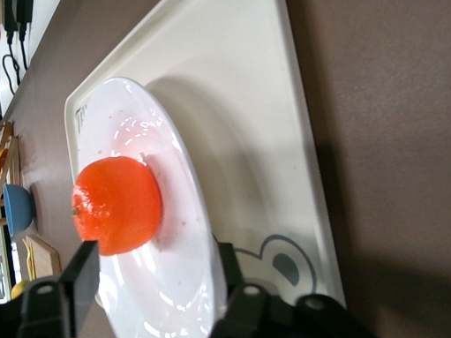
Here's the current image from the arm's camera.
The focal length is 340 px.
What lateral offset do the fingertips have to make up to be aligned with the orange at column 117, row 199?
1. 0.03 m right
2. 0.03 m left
2. 0.03 m left
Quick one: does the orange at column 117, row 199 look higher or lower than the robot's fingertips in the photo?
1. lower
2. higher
2. higher
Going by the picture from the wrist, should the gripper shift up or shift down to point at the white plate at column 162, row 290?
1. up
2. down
2. down
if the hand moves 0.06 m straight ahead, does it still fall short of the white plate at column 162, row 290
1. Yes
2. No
1. Yes
